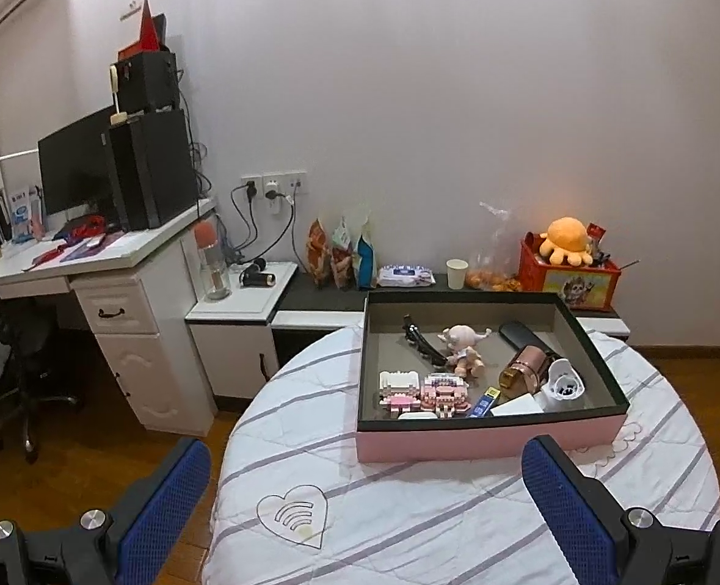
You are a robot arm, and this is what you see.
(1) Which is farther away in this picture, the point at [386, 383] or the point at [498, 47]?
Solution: The point at [498, 47] is more distant.
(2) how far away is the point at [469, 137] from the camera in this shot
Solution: Close to 114.3cm.
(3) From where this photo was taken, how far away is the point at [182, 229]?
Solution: Depth: 114.4cm.
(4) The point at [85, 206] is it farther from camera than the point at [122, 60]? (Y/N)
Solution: Y
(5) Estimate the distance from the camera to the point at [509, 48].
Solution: Somewhere near 97.2cm.
